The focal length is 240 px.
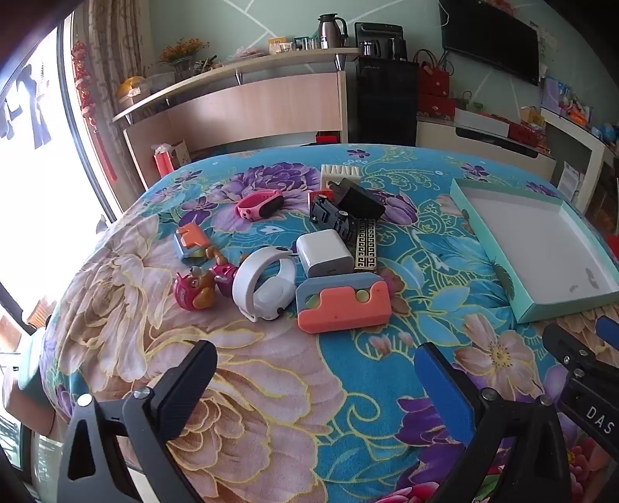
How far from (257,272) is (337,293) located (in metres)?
0.061

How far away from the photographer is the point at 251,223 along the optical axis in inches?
11.52

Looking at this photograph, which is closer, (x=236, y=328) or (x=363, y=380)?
(x=363, y=380)

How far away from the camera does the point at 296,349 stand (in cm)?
17.0

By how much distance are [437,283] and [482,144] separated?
152.5 cm

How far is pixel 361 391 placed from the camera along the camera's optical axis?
0.144 m

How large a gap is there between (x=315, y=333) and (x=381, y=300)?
5.6cm

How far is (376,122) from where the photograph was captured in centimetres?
109.8

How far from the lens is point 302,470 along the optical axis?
110mm

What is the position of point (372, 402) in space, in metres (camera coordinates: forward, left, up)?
(0.137, -0.038, -0.086)

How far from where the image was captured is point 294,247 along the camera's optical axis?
0.817 ft

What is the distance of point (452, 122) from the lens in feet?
3.603

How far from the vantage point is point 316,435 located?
0.126m

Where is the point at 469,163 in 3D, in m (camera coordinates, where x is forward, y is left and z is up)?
(0.391, -0.334, 0.236)

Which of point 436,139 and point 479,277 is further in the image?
point 436,139

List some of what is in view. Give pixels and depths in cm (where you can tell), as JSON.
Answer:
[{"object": "table", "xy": [252, 406], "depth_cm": 14.1}, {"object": "pink band", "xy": [259, 205]}, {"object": "patterned gold bar", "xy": [366, 244], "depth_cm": 22.6}, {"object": "white watch band", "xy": [265, 288]}, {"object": "white charger", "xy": [325, 252], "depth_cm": 20.5}, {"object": "wooden counter", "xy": [248, 105], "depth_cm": 119.0}]

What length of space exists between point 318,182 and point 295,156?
13.2 centimetres

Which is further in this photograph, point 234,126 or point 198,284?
point 234,126
